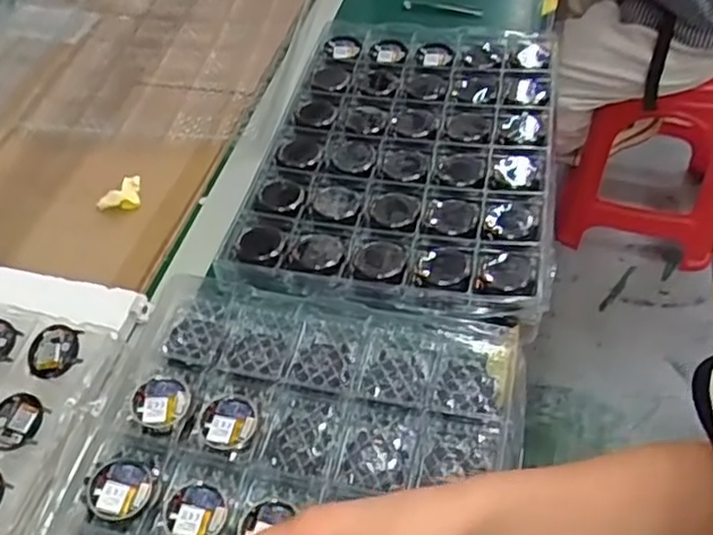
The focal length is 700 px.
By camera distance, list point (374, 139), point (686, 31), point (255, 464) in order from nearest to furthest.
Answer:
point (255, 464) → point (374, 139) → point (686, 31)

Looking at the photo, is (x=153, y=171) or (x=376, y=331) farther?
(x=153, y=171)

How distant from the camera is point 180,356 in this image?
57.3 centimetres

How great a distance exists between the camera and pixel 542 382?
4.605ft

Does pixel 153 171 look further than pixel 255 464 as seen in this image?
Yes

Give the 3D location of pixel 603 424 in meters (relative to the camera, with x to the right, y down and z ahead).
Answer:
(0.478, 0.304, 1.349)

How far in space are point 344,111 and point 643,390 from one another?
0.93 m

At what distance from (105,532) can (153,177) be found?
41.6cm

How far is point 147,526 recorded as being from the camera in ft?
1.61

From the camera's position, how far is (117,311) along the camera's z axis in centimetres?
65.7

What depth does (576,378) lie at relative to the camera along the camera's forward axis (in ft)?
4.62

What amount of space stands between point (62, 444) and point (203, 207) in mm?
322

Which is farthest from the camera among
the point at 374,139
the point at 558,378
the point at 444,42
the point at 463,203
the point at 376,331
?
the point at 558,378

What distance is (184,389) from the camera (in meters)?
0.55

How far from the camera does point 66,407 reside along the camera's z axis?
530 mm

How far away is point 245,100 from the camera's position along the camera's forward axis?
86.7cm

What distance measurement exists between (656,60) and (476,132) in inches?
26.96

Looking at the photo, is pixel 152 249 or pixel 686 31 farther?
pixel 686 31

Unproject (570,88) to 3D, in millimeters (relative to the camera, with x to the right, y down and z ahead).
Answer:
(387, -322, 1258)

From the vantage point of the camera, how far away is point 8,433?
52.7 cm

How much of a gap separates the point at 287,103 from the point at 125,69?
0.25m

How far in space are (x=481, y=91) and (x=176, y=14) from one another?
487mm

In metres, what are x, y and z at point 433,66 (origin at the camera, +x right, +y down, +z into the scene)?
(0.094, -0.245, 0.848)
